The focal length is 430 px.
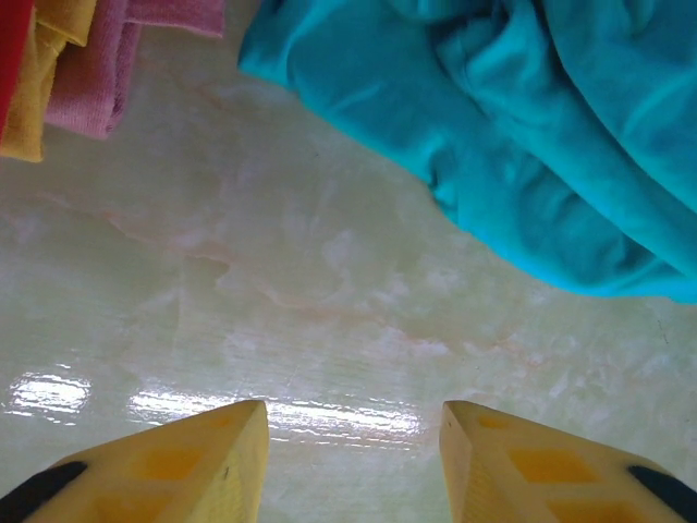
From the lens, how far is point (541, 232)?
7.26 inches

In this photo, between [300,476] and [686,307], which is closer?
[300,476]

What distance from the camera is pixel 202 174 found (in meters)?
0.14

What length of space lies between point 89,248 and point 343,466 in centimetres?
13.1

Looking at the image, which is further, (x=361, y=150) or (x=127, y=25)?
(x=361, y=150)

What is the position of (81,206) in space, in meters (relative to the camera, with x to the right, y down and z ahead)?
(-0.084, -0.017, 0.134)

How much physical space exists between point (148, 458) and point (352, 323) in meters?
0.11

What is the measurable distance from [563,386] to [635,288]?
6.1cm

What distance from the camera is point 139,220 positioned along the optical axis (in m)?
0.14

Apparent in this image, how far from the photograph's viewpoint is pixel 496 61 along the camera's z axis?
14.6 cm

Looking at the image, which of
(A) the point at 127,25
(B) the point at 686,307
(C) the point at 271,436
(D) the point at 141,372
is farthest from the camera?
(B) the point at 686,307

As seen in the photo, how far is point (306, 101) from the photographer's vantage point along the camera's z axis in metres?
0.15

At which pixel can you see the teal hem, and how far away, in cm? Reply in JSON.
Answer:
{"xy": [512, 142], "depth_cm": 16.9}

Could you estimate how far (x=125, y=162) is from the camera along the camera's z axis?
5.37 inches

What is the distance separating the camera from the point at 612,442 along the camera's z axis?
0.792 feet

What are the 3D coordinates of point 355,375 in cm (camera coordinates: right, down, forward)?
(0.3, 4.7, 17.7)

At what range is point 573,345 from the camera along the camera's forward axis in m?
0.22

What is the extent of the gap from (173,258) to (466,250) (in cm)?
11.9
